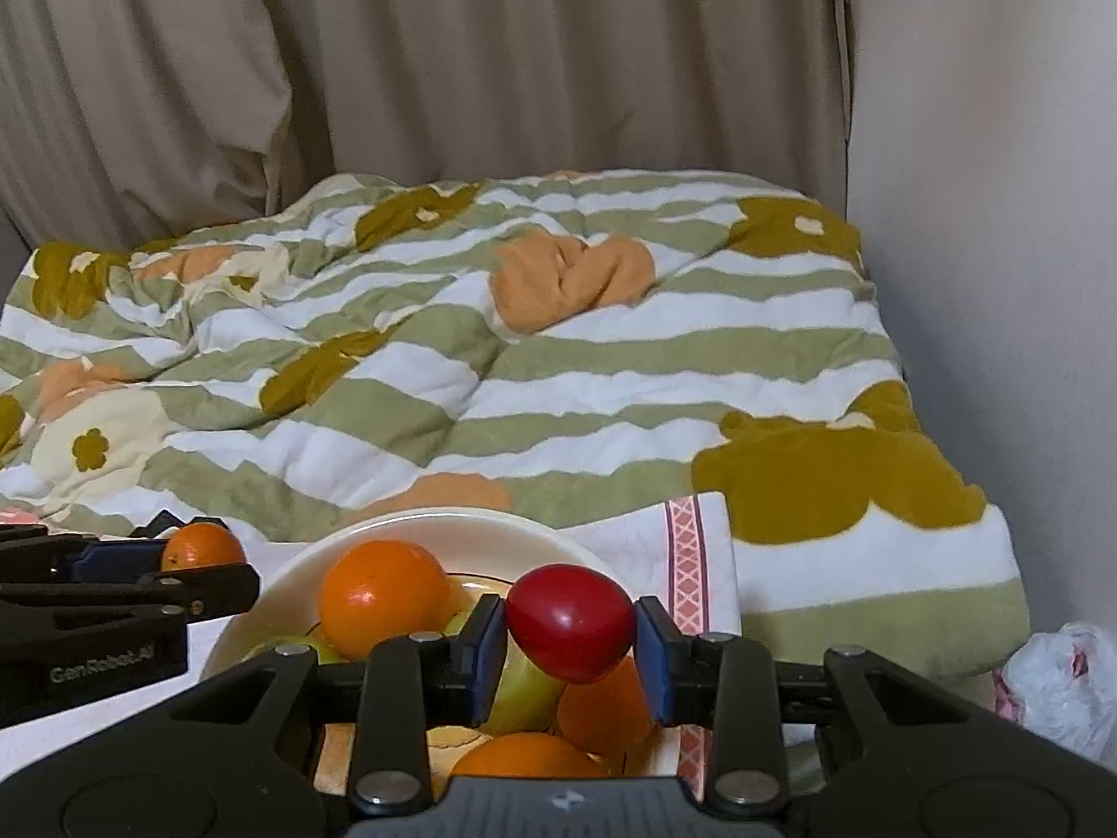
I'm curious how wide the red fruit is. Answer: 0.029 m
Depth of the white plastic bag from the viewer? Answer: 0.409 m
As seen in the photo, which lies farther from the camera: the red fruit or the striped flowered quilt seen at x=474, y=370? Answer: the striped flowered quilt
